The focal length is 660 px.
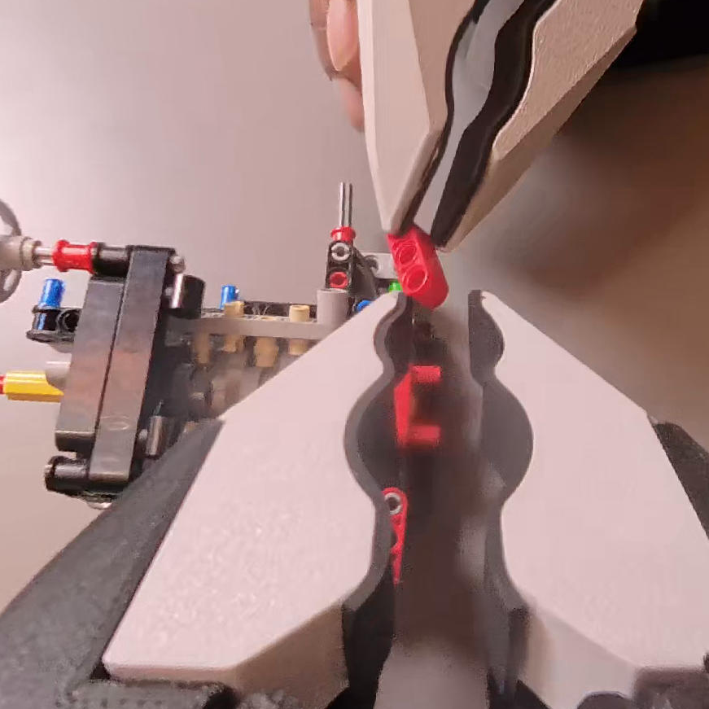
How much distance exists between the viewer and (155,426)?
14.2 centimetres

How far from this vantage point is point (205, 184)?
0.215m

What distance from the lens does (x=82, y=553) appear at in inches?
3.14

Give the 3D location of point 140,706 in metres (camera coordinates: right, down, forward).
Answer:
(-0.019, 0.033, 0.063)

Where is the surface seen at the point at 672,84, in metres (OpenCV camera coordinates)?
(0.120, -0.100, 0.230)

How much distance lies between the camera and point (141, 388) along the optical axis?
143 millimetres

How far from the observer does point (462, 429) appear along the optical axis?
0.190m

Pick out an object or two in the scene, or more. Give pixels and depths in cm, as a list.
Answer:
- red connector [418, 266]: 14.4 cm

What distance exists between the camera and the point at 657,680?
0.195 feet

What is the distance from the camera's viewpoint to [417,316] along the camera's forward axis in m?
0.194

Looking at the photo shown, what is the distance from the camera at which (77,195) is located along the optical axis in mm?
213
